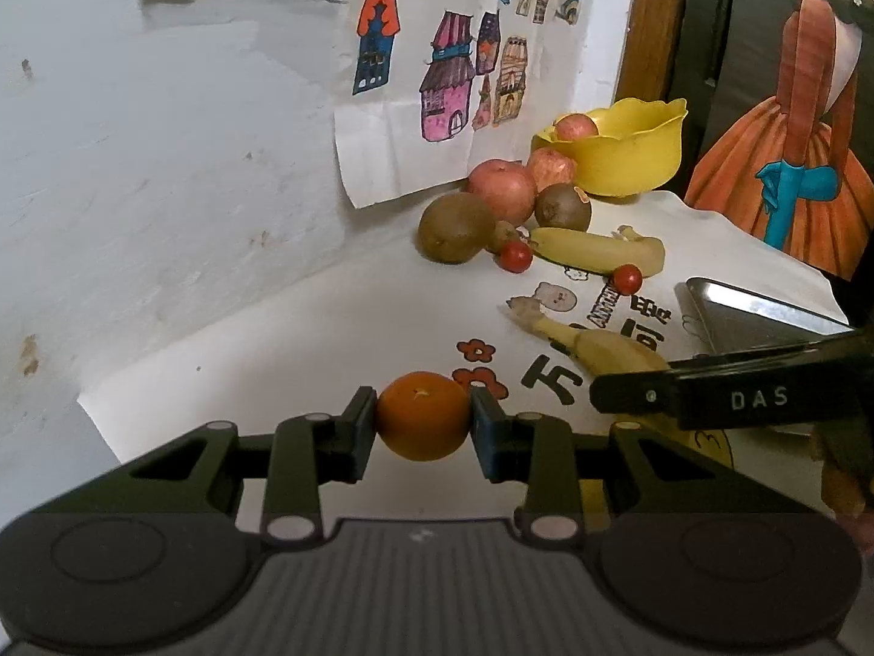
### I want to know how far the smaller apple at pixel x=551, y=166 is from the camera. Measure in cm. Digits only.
50

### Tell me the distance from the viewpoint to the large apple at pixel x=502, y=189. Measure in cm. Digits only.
39

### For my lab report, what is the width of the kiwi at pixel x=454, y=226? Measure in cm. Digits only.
6

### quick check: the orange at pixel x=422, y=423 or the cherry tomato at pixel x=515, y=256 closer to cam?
orange

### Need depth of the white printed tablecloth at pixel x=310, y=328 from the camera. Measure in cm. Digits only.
24

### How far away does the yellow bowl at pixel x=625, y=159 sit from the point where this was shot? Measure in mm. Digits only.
491

